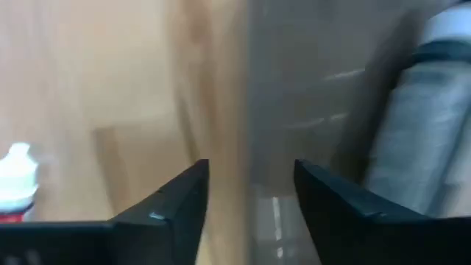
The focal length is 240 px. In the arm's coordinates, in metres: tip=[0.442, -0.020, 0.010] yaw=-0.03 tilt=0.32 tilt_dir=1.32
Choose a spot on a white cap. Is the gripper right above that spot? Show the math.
White cap: at (449, 26)
Spot straight below the gripper: (252, 164)
Gap right in the picture ≈ 0.088 m
Gap up in the picture ≈ 0.068 m
Picture right, in the arm's axes = (cos(yaw), sin(yaw)) = (cos(-0.03), sin(-0.03)) = (1.000, -0.030)
Picture up, in the arm's axes = (-sin(yaw), cos(yaw)) = (0.030, 1.000)
Move = gap right × picture right + gap up × picture up = 0.088 × (1.000, -0.030) + 0.068 × (0.030, 1.000) = (0.090, 0.065) m
Target = tip + move = (0.442, -0.020) + (0.090, 0.065) = (0.532, 0.045) m
Distance to move = √(0.090² + 0.065²) = 0.111 m
Lined up (within 0.02 m)? 0.111 ≥ 0.02, so no
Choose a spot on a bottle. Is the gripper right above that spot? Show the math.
Bottle: at (18, 165)
Spot straight below the gripper: (252, 164)
Gap right in the picture ≈ -0.104 m
Gap up in the picture ≈ 0.004 m
Picture right, in the arm's axes = (cos(yaw), sin(yaw)) = (cos(-0.03), sin(-0.03)) = (1.000, -0.030)
Picture up, in the arm's axes = (-sin(yaw), cos(yaw)) = (0.030, 1.000)
Move = gap right × picture right + gap up × picture up = -0.104 × (1.000, -0.030) + 0.004 × (0.030, 1.000) = (-0.104, 0.007) m
Target = tip + move = (0.442, -0.020) + (-0.104, 0.007) = (0.338, -0.013) m
Distance to move = √((-0.104)² + 0.007²) = 0.104 m
Lined up (within 0.02 m)? 0.104 ≥ 0.02, so no
